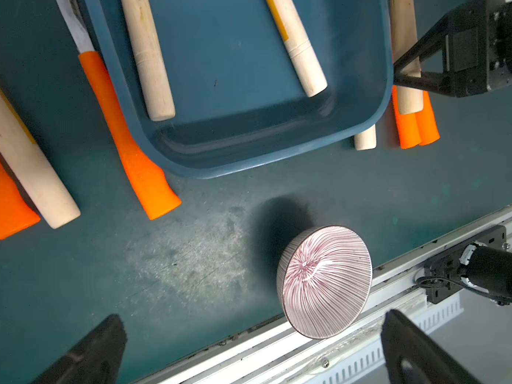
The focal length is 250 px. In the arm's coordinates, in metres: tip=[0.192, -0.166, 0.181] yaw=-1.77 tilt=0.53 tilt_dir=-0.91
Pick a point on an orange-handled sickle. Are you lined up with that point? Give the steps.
Orange-handled sickle: at (158, 198)
Spot straight below the gripper: (186, 233)
Error right in the picture ≈ -0.026 m
Error up in the picture ≈ 0.037 m
Picture right, in the arm's axes = (cos(yaw), sin(yaw)) = (cos(-1.77), sin(-1.77)) = (-0.198, -0.980)
Picture up, in the arm's axes = (-sin(yaw), cos(yaw)) = (0.980, -0.198)
Move = error right × picture right + error up × picture up = -0.026 × (-0.198, -0.980) + 0.037 × (0.980, -0.198) = (0.041, 0.018) m
New position = tip + move = (0.192, -0.166) + (0.041, 0.018) = (0.233, -0.148) m
Length of the move = √(0.041² + 0.018²) = 0.045 m
Lined up (within 0.02 m)? 0.045 ≥ 0.02, so no
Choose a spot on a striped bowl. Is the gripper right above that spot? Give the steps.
Striped bowl: at (325, 271)
Spot straight below the gripper: (186, 233)
Error right in the picture ≈ 0.163 m
Error up in the picture ≈ -0.053 m
Picture right, in the arm's axes = (cos(yaw), sin(yaw)) = (cos(-1.77), sin(-1.77)) = (-0.198, -0.980)
Picture up, in the arm's axes = (-sin(yaw), cos(yaw)) = (0.980, -0.198)
Move = error right × picture right + error up × picture up = 0.163 × (-0.198, -0.980) + (-0.053) × (0.980, -0.198) = (-0.084, -0.149) m
New position = tip + move = (0.192, -0.166) + (-0.084, -0.149) = (0.108, -0.315) m
Length of the move = √((-0.084)² + (-0.149)²) = 0.171 m
Lined up (within 0.02 m)? 0.171 ≥ 0.02, so no
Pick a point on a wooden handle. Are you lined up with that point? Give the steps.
Wooden handle: at (1, 122)
Spot straight below the gripper: (186, 233)
Error right in the picture ≈ -0.133 m
Error up in the picture ≈ 0.094 m
Picture right, in the arm's axes = (cos(yaw), sin(yaw)) = (cos(-1.77), sin(-1.77)) = (-0.198, -0.980)
Picture up, in the arm's axes = (-sin(yaw), cos(yaw)) = (0.980, -0.198)
Move = error right × picture right + error up × picture up = -0.133 × (-0.198, -0.980) + 0.094 × (0.980, -0.198) = (0.118, 0.112) m
New position = tip + move = (0.192, -0.166) + (0.118, 0.112) = (0.310, -0.054) m
Length of the move = √(0.118² + 0.112²) = 0.163 m
Lined up (within 0.02 m)? 0.163 ≥ 0.02, so no
